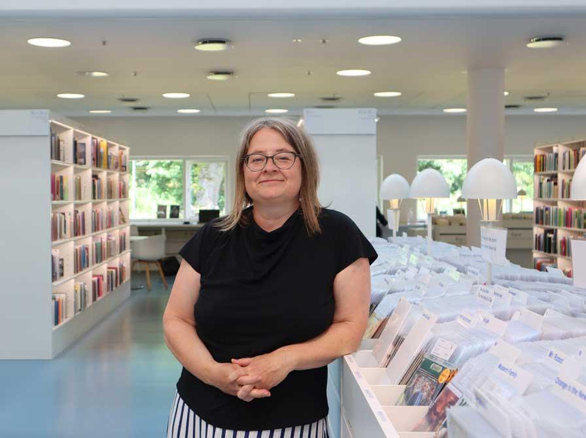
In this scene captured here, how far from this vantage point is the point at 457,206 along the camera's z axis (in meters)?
15.4

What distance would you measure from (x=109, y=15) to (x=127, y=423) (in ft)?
12.0

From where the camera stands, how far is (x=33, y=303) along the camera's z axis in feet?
21.5

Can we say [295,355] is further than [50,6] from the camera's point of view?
No

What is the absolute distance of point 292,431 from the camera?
207 centimetres

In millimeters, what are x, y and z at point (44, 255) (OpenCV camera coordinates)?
(-2462, 360, 6535)

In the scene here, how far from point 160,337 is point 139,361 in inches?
39.1

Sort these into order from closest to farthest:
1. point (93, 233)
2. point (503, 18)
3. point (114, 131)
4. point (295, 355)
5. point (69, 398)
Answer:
point (295, 355) → point (69, 398) → point (503, 18) → point (93, 233) → point (114, 131)

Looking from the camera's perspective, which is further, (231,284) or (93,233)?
(93,233)

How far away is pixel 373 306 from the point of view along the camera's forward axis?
9.73 feet

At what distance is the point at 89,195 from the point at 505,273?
5781mm

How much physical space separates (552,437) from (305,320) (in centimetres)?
90

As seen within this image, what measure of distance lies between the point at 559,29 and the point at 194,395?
6078mm

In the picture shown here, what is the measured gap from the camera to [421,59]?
8266 mm

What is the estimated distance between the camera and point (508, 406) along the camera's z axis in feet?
4.45

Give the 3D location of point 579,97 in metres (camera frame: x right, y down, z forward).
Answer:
(5.28, -2.24, 12.16)

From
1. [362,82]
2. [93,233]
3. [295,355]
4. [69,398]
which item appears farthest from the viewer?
[362,82]

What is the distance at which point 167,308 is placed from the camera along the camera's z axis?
2213 mm

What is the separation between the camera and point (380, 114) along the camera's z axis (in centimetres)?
1478

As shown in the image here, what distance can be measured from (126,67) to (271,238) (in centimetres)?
714

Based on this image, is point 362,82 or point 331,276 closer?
point 331,276

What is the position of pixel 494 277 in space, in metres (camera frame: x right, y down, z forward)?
(1.14, 0.33, 3.73)

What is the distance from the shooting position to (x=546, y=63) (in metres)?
8.60
